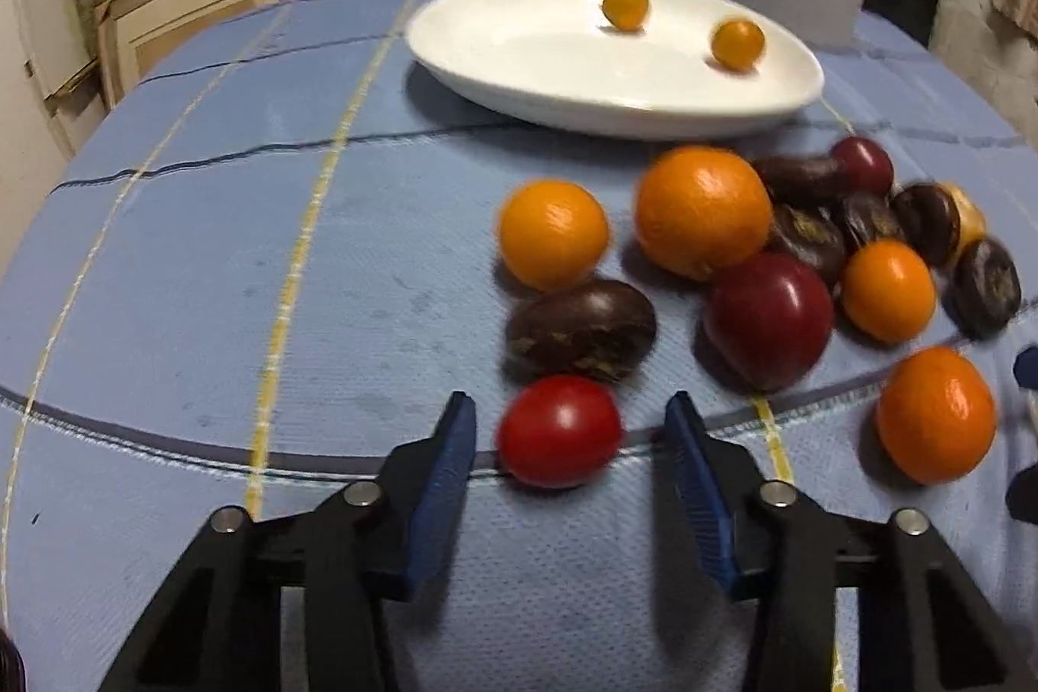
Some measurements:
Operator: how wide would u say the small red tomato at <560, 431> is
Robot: Close to 1.2 inches.
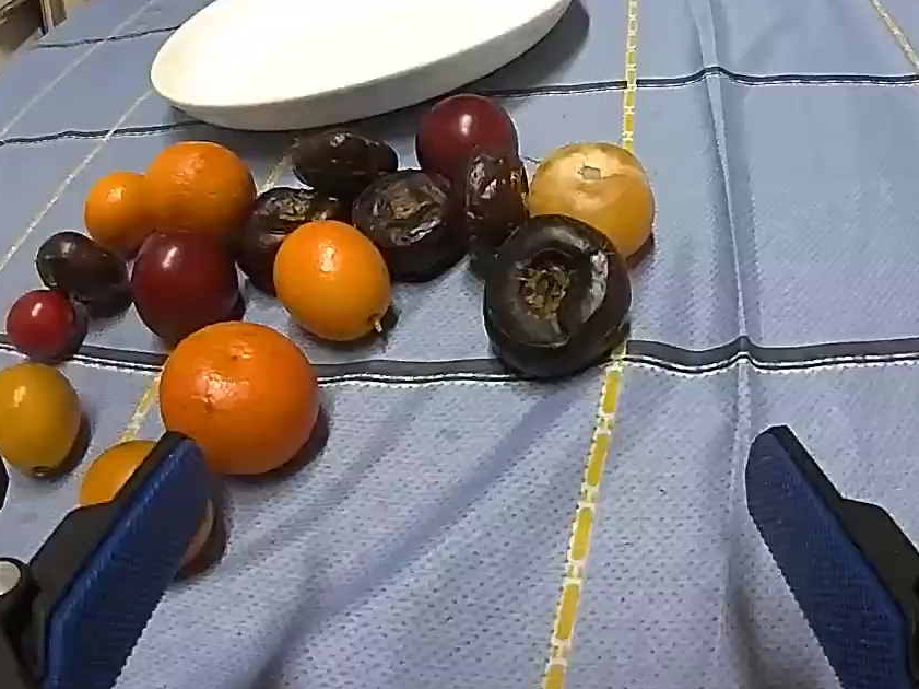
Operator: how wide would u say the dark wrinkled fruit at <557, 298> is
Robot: Close to 1.6 inches.
